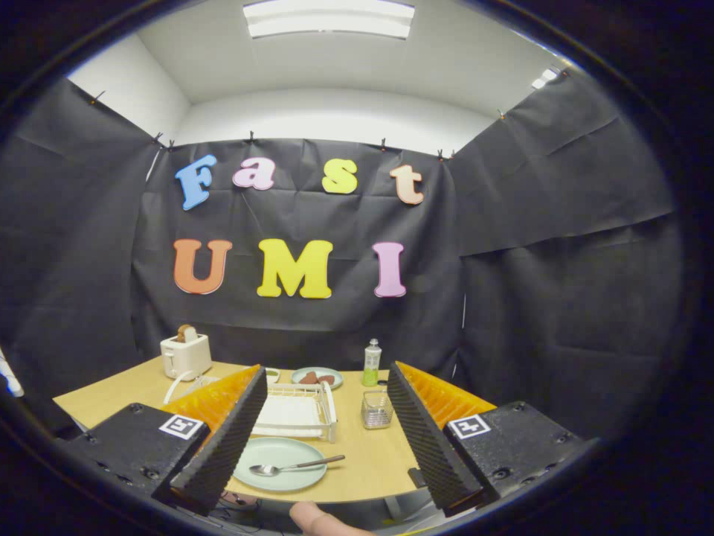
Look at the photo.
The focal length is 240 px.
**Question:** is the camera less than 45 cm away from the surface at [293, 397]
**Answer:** no

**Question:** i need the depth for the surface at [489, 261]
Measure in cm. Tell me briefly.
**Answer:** Looking through the camera, the surface at [489, 261] is about 102.3 cm away.

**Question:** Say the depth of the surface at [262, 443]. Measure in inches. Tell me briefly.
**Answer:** The surface at [262, 443] sits 13.3 in from the camera.

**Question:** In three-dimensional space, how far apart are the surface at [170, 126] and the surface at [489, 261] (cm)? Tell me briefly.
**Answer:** The distance of the surface at [170, 126] from the surface at [489, 261] is about 221.0 cm.

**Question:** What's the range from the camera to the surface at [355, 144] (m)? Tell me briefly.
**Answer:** From where the picture was taken, the surface at [355, 144] is about 1.276 m away.

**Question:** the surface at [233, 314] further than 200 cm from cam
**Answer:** no

